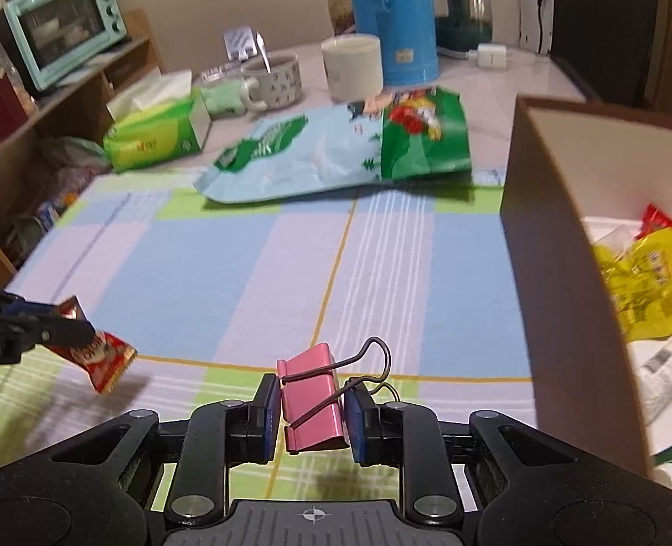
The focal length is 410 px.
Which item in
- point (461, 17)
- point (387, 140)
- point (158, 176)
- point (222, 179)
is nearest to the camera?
point (387, 140)

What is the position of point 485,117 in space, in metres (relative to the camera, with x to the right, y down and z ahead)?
(0.198, -0.204, 0.493)

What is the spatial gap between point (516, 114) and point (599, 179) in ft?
0.351

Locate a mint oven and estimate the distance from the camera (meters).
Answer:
(66, 24), 0.876 meters

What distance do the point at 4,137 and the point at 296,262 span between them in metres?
0.879

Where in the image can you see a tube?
(666, 370)

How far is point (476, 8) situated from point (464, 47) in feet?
0.276

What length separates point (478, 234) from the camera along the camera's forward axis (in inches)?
13.39

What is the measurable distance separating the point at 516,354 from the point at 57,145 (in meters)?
1.262

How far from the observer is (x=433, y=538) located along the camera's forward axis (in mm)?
49

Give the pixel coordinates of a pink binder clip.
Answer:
[313,406]

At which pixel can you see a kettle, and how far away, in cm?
(461, 13), 60.6 cm

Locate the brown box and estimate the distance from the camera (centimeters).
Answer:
[553, 259], 21.2 centimeters

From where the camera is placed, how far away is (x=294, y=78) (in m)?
0.547

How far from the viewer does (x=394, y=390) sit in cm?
25.4

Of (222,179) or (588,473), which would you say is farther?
(222,179)

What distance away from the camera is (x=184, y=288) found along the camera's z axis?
13.41 inches

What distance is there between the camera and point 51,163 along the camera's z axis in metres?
1.029

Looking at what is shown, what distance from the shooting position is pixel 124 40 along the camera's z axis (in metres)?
1.108

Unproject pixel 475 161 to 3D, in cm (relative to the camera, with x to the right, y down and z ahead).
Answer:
(15.1, -12.0, 42.0)

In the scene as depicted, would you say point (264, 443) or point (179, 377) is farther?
point (179, 377)

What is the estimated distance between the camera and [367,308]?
0.301 meters
